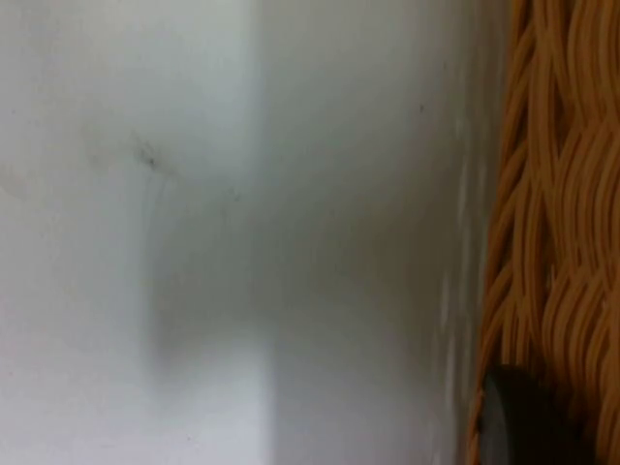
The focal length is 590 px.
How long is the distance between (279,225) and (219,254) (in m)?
0.014

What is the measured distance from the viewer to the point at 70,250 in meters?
0.112

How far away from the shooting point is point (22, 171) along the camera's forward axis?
10.6 cm

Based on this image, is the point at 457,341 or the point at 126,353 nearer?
the point at 126,353

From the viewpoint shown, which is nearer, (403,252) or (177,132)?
(177,132)

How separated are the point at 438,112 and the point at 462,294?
4.4cm

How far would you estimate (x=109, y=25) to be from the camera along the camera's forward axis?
0.355 feet

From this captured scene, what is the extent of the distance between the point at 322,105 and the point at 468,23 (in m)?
0.037

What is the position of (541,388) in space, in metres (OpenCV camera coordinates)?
(0.044, 0.028, 0.115)

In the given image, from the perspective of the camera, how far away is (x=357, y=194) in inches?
5.26

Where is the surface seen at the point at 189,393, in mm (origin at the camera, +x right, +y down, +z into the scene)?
(-26, 32, 127)

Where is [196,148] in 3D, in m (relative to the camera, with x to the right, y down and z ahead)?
(-0.023, -0.019, 0.118)

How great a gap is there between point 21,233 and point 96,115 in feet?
0.083

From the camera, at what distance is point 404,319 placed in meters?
0.145

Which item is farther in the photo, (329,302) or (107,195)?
(329,302)

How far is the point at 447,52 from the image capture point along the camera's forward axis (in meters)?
0.133

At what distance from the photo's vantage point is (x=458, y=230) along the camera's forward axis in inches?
5.62

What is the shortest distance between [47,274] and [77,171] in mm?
20

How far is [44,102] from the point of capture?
10.6 cm

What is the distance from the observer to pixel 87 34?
0.107 meters

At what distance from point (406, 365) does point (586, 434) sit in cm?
4.9
